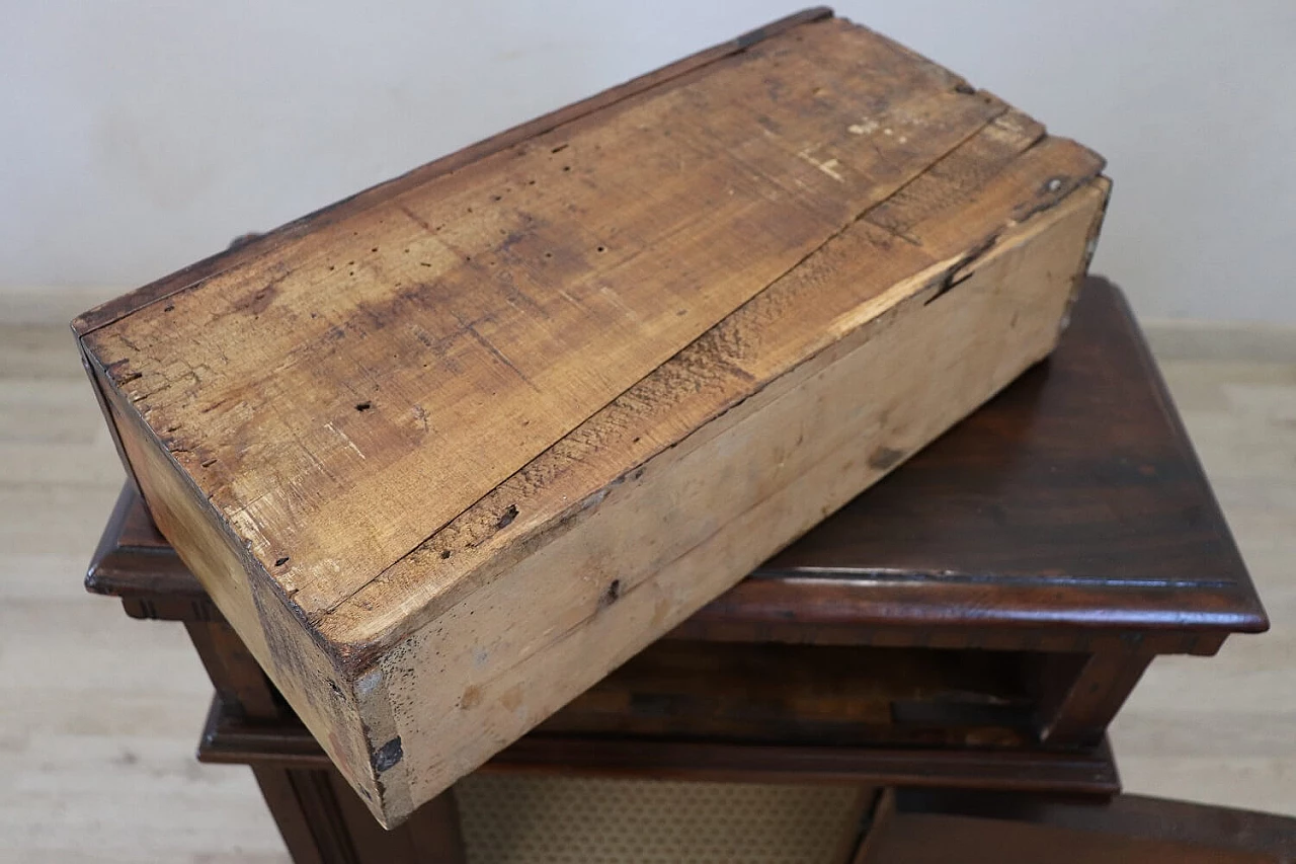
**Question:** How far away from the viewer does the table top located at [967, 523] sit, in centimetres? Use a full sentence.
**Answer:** The distance between the lens and the table top located at [967, 523] is 65.3 centimetres.

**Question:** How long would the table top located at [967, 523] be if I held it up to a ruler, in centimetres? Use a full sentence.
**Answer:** The actual length of the table top located at [967, 523] is close to 42.6 centimetres.

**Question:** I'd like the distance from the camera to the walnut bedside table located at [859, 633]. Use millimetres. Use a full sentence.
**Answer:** Seen from the camera, the walnut bedside table located at [859, 633] lies at a depth of 639 millimetres.

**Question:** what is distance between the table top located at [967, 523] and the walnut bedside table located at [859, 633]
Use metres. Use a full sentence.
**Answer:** From the table top located at [967, 523] to the walnut bedside table located at [859, 633] it is 0.061 metres.

